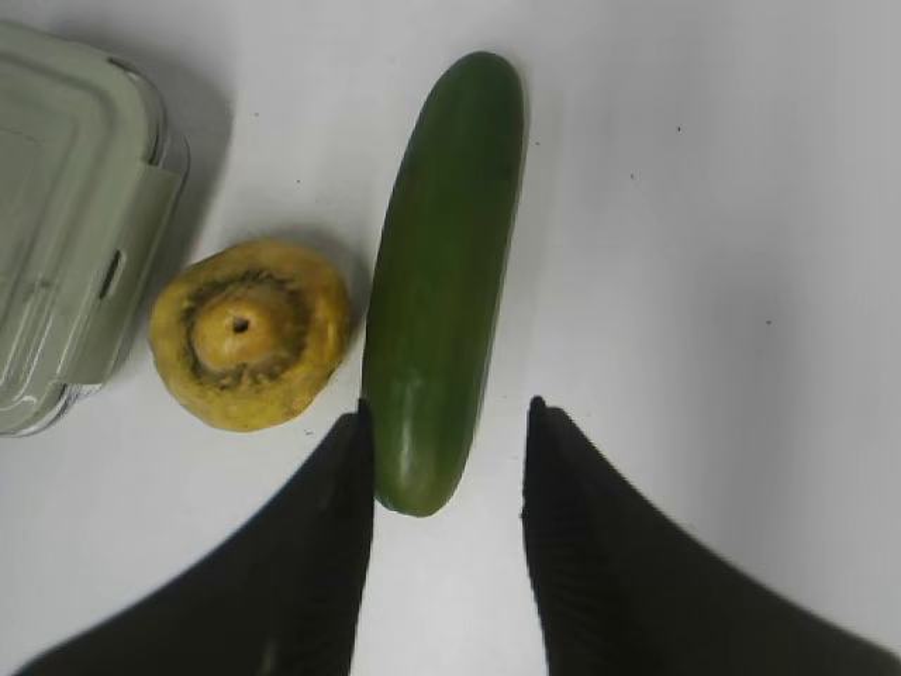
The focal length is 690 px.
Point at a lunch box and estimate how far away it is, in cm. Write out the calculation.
Location: (71, 211)
Endpoints: (95, 48), (95, 386)
Size in the image = 386 - 48 = 338 px
Physical size ≈ 12.5 cm
Distance = focal length × physical size / size in the image = 690 × 12.5 / 338 = 25.5 cm
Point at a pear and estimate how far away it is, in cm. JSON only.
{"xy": [251, 333], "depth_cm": 21.2}
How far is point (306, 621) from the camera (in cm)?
6.7
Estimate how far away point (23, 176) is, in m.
0.250
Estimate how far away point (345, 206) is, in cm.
29.8
